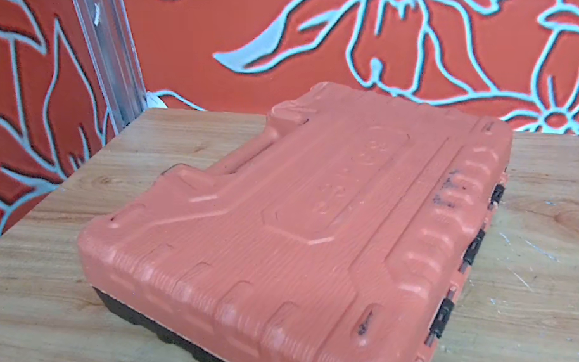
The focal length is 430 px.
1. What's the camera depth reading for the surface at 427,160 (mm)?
284mm.
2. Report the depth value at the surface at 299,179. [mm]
276mm.
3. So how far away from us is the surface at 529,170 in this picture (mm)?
379mm.
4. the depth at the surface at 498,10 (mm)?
432mm.
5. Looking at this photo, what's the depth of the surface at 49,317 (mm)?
276mm.
